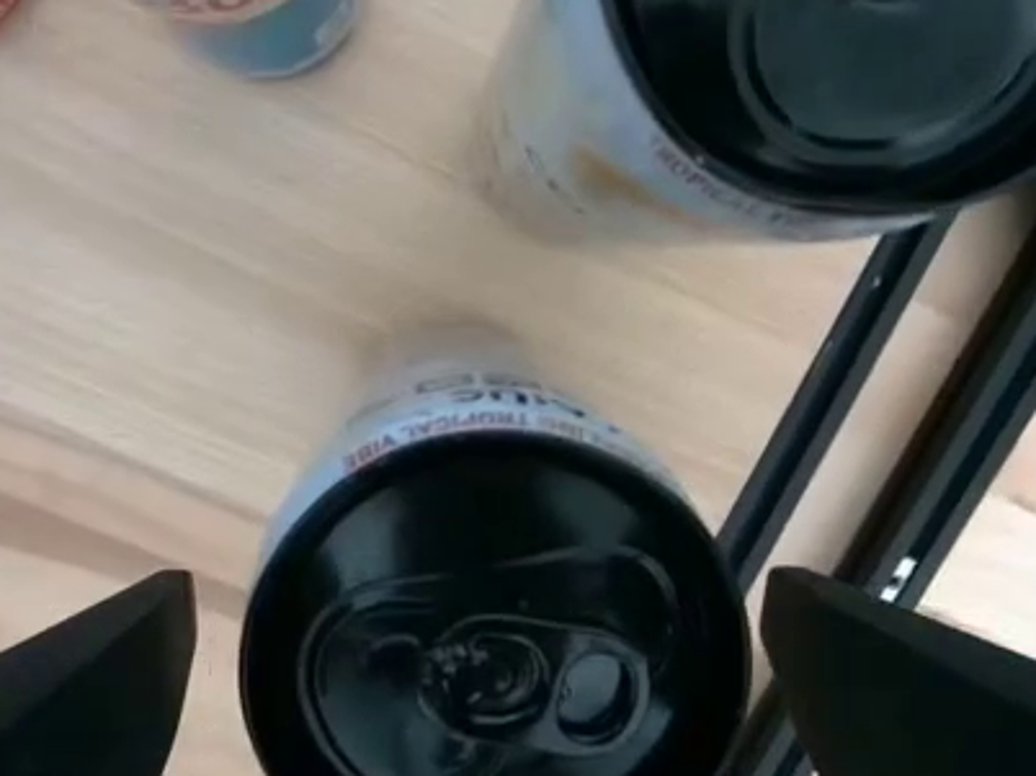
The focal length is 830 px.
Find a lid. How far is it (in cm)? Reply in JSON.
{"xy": [496, 648], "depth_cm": 10.2}
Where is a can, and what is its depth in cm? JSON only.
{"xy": [266, 29], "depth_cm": 17.0}
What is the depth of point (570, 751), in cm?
10.3
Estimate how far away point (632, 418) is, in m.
0.241
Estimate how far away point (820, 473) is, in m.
0.280
